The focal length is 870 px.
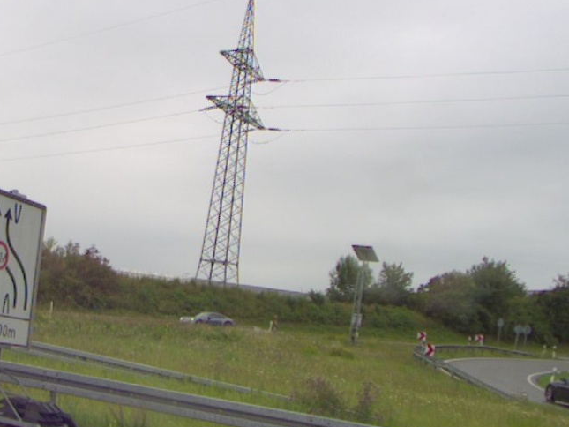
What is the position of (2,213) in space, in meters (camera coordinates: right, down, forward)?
(-3.70, -0.06, 11.17)

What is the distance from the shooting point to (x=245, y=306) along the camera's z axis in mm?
76909

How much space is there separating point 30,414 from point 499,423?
10111 millimetres

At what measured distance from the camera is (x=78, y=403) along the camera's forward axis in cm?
1269

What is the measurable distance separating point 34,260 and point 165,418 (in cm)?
378

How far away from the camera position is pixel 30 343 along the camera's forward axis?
1178cm

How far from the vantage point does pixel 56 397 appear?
12.3m

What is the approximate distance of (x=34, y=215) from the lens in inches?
468

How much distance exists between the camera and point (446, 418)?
58.2ft

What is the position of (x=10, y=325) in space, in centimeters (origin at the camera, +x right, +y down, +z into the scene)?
(-368, 143, 1134)

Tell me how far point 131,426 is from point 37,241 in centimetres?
284

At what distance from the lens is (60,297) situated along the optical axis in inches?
2551

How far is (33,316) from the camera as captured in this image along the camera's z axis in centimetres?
1188

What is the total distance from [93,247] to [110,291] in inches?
201

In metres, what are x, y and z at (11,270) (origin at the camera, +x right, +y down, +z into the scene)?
(-3.66, 0.70, 11.39)

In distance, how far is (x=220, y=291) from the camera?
252 feet
